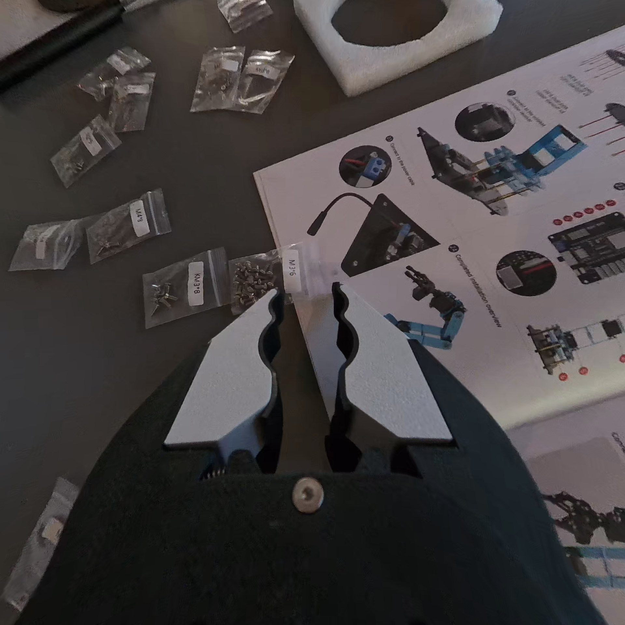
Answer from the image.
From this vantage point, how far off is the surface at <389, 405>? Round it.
7cm
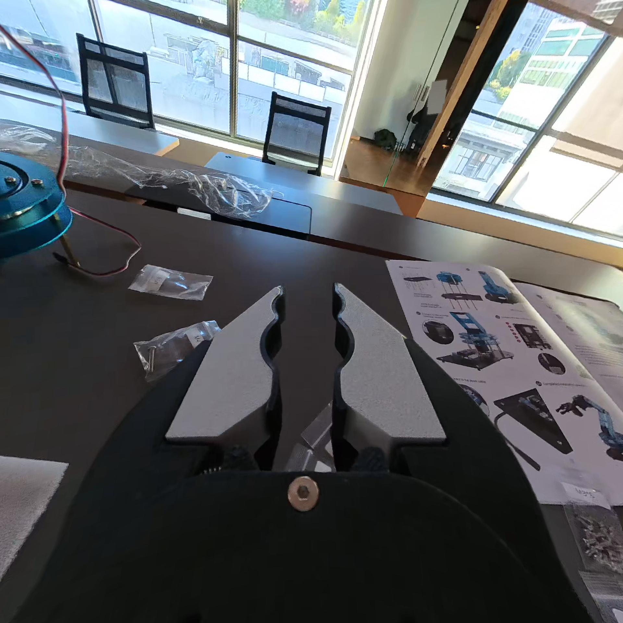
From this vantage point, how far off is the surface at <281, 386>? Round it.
20cm
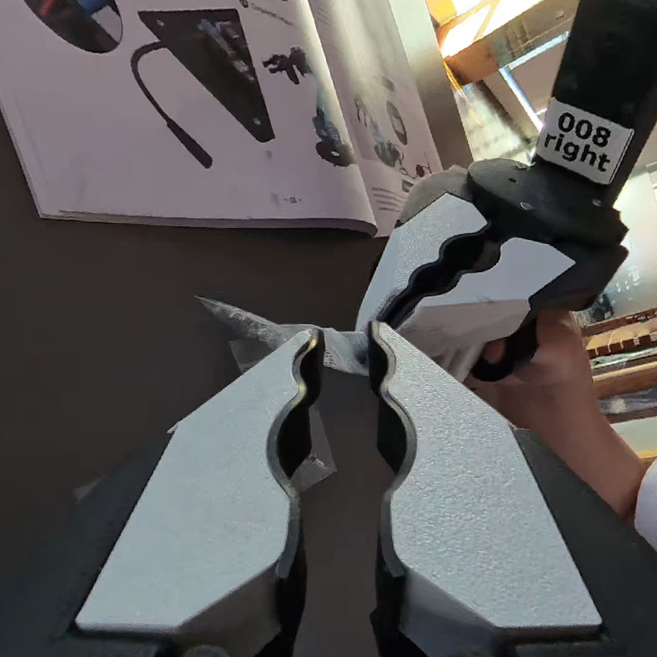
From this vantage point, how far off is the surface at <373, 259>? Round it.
31cm
